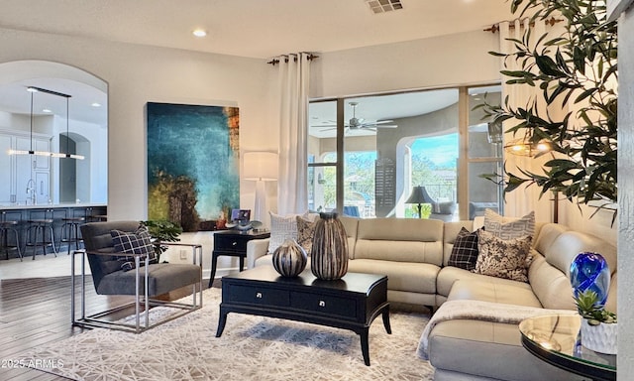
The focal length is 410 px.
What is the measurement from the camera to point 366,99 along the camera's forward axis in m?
5.46

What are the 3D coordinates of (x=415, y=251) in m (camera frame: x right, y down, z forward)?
(1.02, 0.63, 4.20)

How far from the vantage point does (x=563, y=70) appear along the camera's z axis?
129cm

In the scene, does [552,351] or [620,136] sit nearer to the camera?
[620,136]

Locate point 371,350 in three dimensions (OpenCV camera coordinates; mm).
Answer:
(398, 1158, 2941)

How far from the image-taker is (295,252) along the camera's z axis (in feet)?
10.6

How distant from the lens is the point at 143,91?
17.3 ft

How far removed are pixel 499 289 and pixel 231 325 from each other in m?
2.17

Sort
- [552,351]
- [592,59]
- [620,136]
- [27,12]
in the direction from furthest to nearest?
[27,12]
[552,351]
[592,59]
[620,136]

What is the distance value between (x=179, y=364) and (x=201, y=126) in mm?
3532

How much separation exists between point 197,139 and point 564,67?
15.9ft

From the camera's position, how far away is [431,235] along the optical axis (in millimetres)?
4289

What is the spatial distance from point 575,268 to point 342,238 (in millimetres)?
1737

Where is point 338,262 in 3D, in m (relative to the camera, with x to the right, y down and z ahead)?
(0.16, 0.56, 3.14)

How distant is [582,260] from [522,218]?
2.19 m

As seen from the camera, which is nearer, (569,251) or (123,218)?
(569,251)

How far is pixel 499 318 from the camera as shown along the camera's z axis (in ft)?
7.02

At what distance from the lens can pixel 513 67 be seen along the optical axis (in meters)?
4.37

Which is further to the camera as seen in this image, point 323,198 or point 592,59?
point 323,198

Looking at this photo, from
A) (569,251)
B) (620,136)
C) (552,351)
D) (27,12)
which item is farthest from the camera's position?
(27,12)

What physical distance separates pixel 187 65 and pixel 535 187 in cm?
455

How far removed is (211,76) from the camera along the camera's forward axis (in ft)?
18.3

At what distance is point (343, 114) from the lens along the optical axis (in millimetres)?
5594
